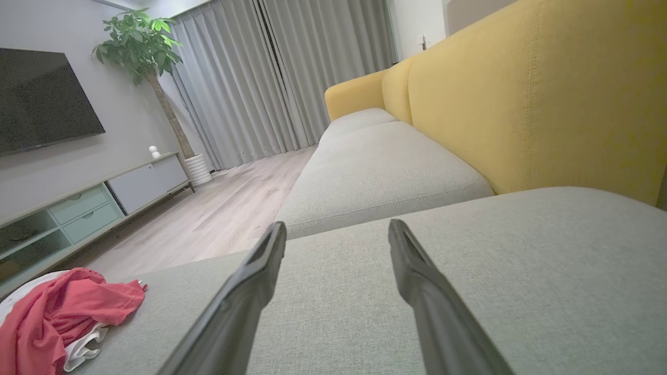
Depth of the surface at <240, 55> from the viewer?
approx. 336 cm

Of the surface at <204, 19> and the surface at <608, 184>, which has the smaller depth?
the surface at <608, 184>

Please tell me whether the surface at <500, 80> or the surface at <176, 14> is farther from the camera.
the surface at <176, 14>

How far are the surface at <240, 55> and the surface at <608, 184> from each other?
approx. 392 cm

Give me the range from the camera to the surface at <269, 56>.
approx. 334 cm

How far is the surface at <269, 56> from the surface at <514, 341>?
approx. 391 cm

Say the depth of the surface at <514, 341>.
approx. 20 cm

